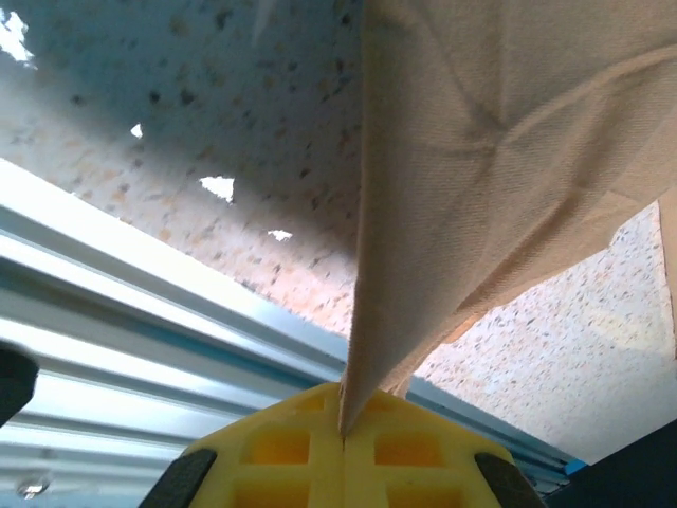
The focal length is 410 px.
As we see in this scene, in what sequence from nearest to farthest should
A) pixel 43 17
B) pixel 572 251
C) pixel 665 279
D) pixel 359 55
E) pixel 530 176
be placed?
pixel 43 17 → pixel 359 55 → pixel 530 176 → pixel 572 251 → pixel 665 279

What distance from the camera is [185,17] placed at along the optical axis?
7.8 cm

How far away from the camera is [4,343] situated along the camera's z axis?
0.380 feet

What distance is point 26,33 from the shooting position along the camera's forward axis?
0.072 meters

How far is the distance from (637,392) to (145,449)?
1.489 ft

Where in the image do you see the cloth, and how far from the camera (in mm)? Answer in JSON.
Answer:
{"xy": [497, 159], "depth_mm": 117}

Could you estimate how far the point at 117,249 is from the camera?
108mm

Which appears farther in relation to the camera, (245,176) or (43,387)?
(43,387)

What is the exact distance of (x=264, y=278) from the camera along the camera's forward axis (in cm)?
13.2

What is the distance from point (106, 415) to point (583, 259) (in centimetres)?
21.4

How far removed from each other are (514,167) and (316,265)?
2.67 inches

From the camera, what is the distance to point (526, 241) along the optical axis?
0.502ft

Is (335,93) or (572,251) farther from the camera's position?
(572,251)

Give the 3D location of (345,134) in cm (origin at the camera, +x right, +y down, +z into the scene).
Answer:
(0.2, -3.1, 10.7)

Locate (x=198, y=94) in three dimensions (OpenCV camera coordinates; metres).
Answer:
(-0.030, -0.034, 0.088)

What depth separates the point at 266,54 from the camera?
0.286ft

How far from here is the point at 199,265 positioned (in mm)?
120

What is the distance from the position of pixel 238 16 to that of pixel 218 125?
23 millimetres
